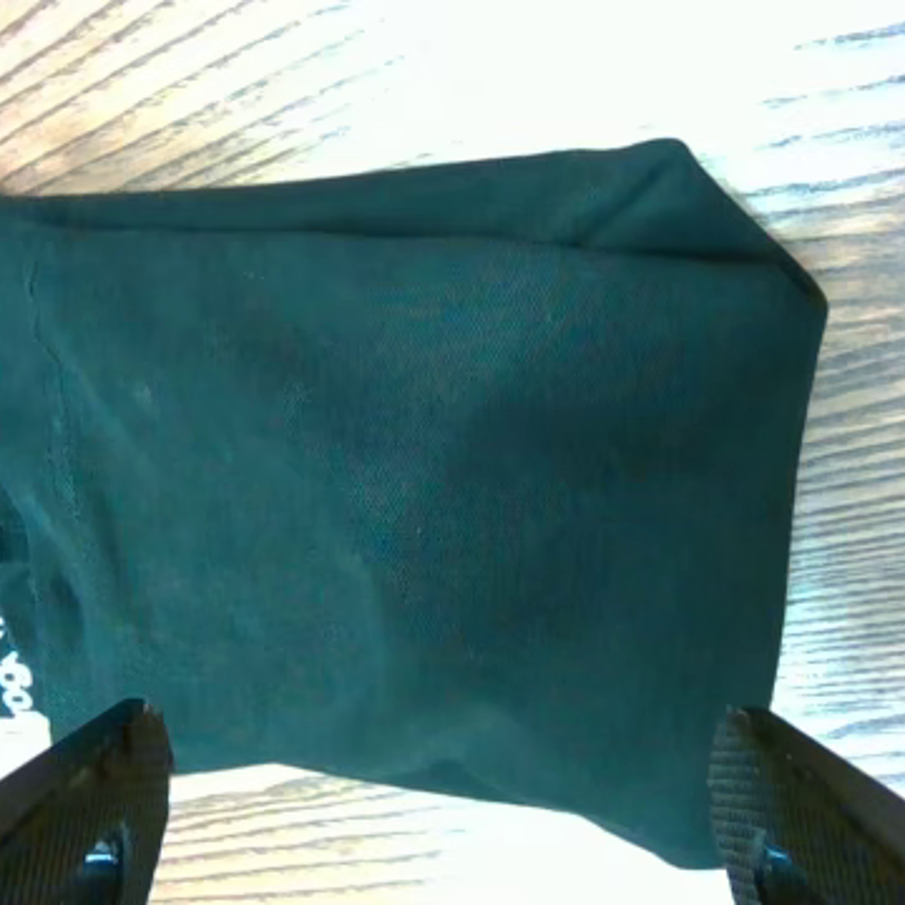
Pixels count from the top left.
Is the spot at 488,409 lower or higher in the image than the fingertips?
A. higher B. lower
A
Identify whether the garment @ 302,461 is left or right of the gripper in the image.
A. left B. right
A
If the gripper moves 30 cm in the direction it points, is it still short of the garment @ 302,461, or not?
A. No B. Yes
A
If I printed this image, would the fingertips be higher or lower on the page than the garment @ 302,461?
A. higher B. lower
B
